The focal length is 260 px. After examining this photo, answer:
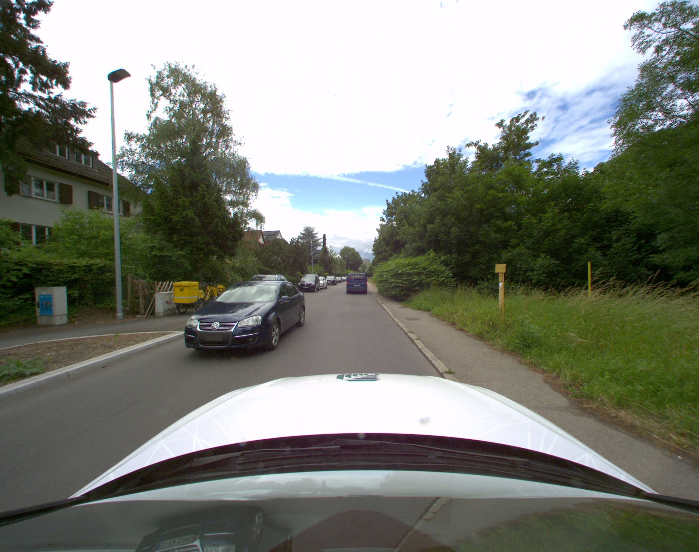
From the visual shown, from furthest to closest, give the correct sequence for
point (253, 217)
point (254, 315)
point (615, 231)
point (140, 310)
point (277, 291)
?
point (253, 217), point (615, 231), point (140, 310), point (277, 291), point (254, 315)

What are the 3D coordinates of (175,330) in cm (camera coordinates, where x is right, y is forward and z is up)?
(-491, 720, -151)

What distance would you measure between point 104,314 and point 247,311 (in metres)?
7.31

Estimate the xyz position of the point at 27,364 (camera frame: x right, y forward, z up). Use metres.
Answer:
(-5.15, 4.12, -1.40)

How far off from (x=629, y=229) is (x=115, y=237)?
20.3m

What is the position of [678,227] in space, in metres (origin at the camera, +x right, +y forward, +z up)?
(10.30, 8.31, 1.46)

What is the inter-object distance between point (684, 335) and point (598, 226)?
458 inches

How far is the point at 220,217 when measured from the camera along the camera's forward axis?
12.8m

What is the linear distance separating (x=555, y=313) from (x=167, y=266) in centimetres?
1450

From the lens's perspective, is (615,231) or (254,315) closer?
(254,315)

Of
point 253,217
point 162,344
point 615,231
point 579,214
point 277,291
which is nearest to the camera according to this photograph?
point 162,344

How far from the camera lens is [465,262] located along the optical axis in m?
16.9

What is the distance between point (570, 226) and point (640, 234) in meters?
2.73

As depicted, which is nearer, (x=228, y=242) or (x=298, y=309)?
(x=298, y=309)

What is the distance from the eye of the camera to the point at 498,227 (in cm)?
1505

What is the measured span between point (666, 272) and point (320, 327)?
43.8ft

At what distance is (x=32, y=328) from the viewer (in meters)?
7.47

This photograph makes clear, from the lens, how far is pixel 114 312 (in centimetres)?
936

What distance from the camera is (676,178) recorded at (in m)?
7.35

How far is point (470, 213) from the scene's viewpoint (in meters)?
16.4

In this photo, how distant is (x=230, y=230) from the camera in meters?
13.2

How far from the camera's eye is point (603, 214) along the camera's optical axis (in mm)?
11591
